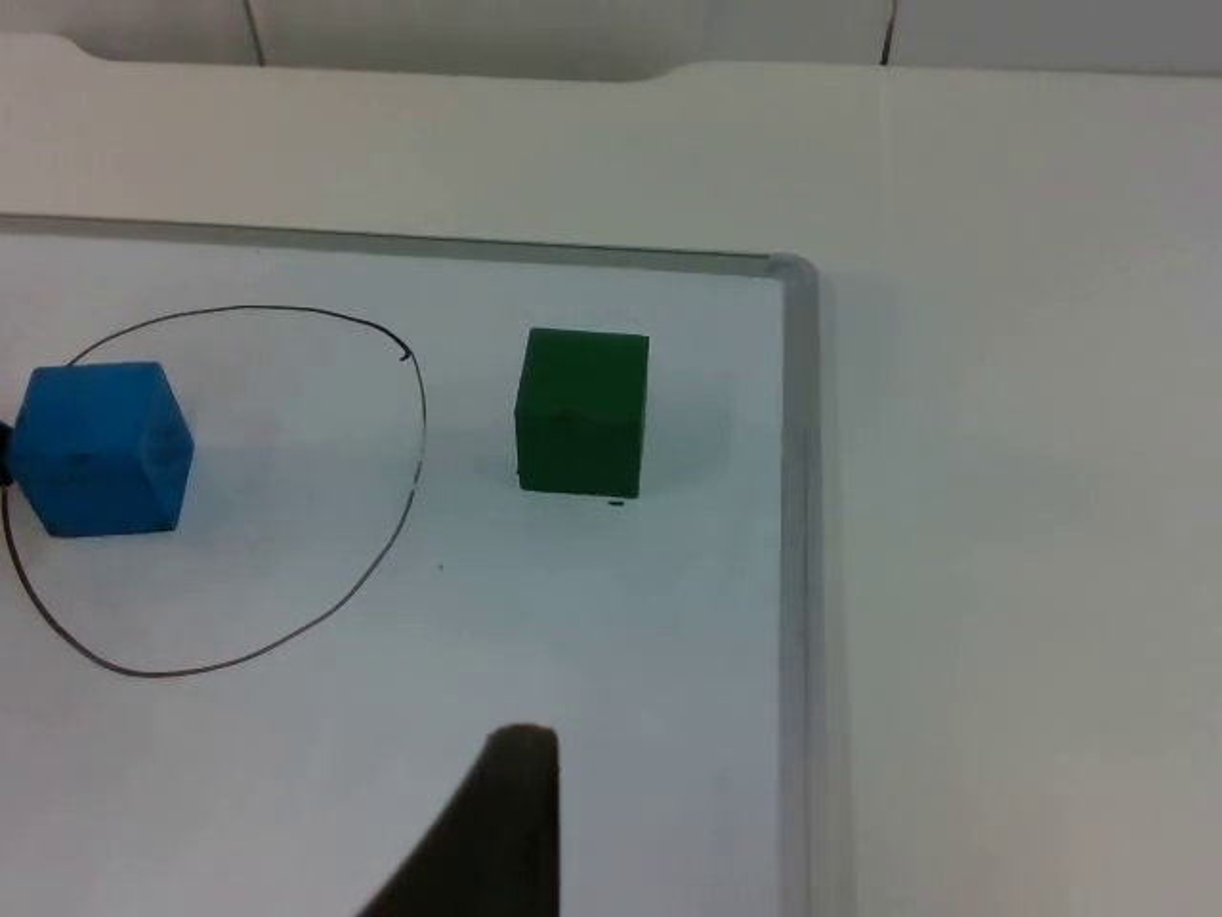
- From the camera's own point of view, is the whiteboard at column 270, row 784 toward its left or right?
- left
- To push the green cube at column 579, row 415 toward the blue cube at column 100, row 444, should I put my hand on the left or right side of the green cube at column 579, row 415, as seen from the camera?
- right
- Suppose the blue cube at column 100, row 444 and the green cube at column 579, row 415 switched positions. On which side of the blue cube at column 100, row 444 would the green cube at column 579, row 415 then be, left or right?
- left
